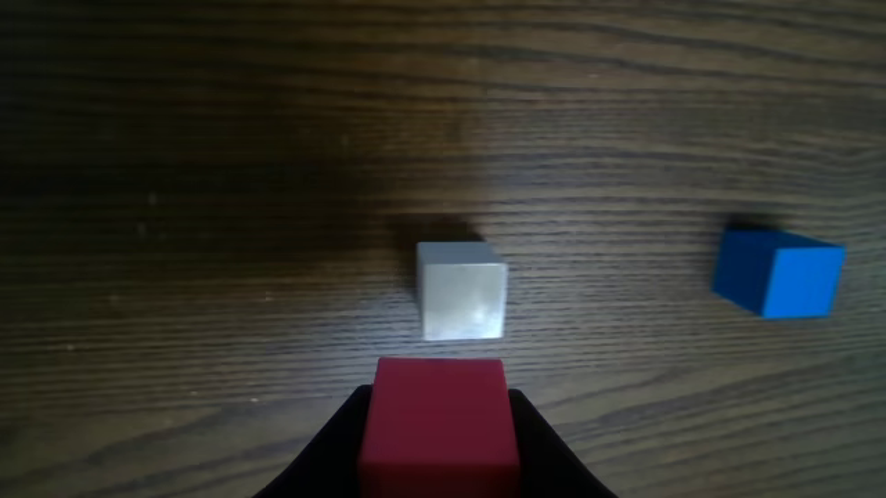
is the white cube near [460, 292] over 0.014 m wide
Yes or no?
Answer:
Yes
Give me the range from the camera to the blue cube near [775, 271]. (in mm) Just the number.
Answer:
152
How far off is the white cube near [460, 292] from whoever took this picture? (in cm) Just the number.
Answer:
14.1
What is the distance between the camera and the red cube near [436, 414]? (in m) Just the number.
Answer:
0.080
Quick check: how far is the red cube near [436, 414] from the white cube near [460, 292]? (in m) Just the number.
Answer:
0.064
